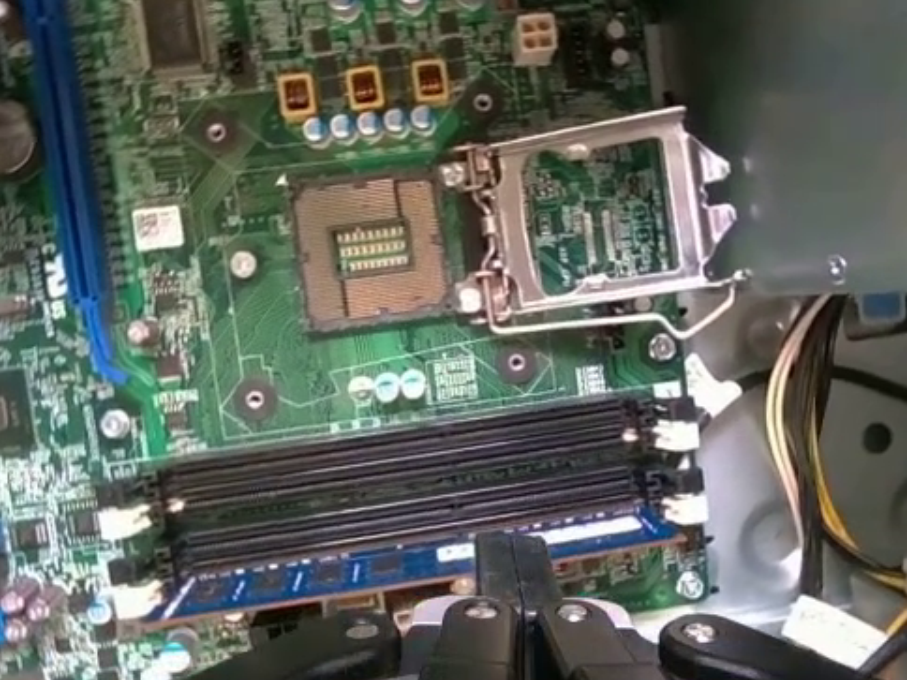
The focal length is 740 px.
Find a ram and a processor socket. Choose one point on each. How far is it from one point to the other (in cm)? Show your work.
Ram: pixel (325, 576), depth ≈ 18.9 cm
Processor socket: pixel (371, 248), depth ≈ 21.0 cm
Gap in the image plane ≈ 8.7 cm
Depth gap = 21.0 - 18.9 = 2.1 cm
Distance = √(gap in the image plane² + depth gap²) = √(8.7² + 2.1²) = 8.9 cm
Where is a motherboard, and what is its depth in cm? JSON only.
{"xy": [233, 341], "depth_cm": 20.8}
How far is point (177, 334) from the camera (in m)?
0.207
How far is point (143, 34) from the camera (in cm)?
20.2
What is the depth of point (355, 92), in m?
0.203
